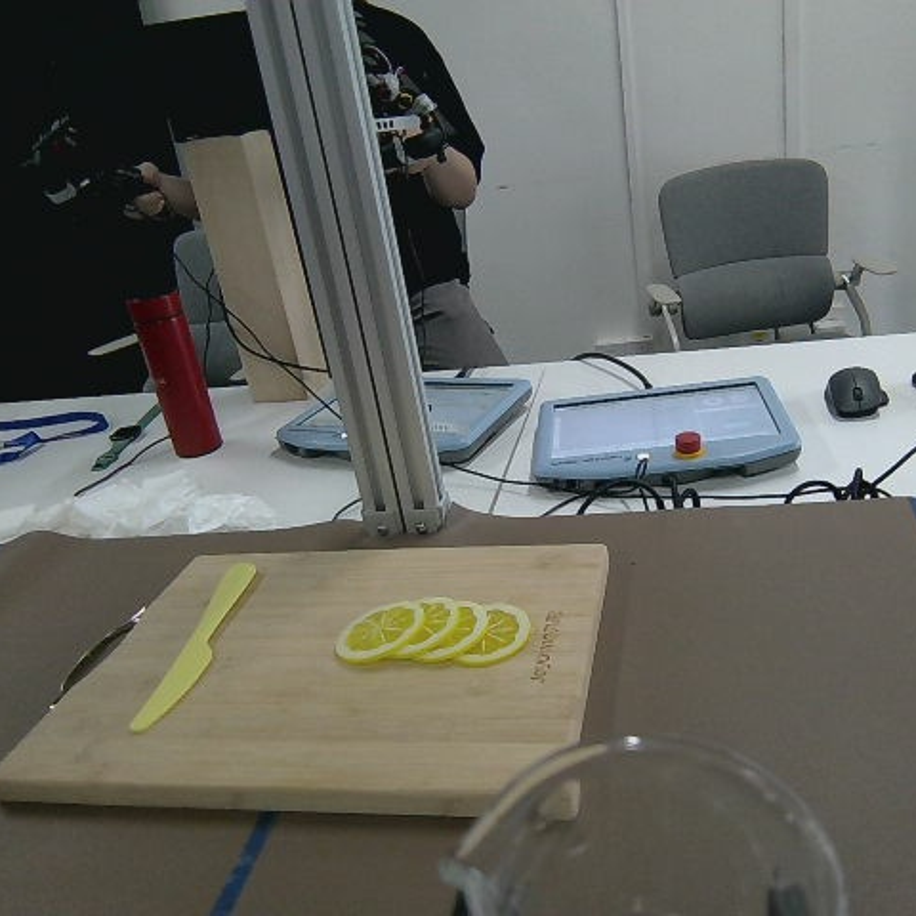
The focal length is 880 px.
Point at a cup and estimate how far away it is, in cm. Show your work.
Position in the image: (626, 825)
Edges: (472, 826), (819, 826)
Apparent size = 819 − 472 = 347 px
True size ≈ 16.5 cm
Distance from the camera = focal length × true size ÷ apparent size = 880 × 16.5 ÷ 347 = 41.8 cm
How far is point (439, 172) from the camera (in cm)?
163.4
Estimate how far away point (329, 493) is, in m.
1.054
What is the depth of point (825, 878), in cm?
38.7
